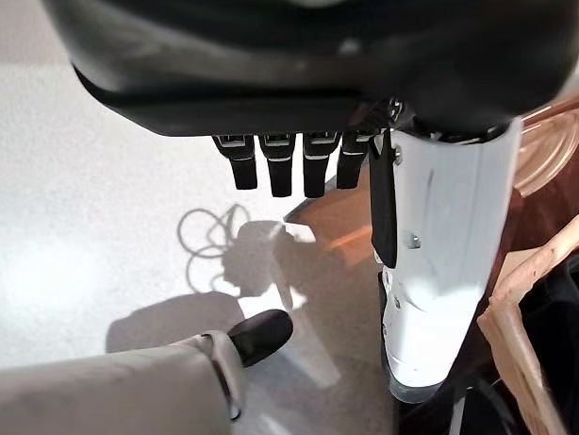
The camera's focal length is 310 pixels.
[request] Depth reading at the spot at (37, 48) (inches)? Roughly is fine. Answer in JSON.
[reply] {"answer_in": 23}
[request] How far does the camera sit from the spot at (96, 134) (inches)? Roughly is fine. Answer in JSON.
[reply] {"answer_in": 22}
[request] Say the depth of the spot at (329, 400). (Unit: inches) Roughly is fine. Answer in JSON.
[reply] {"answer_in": 19}
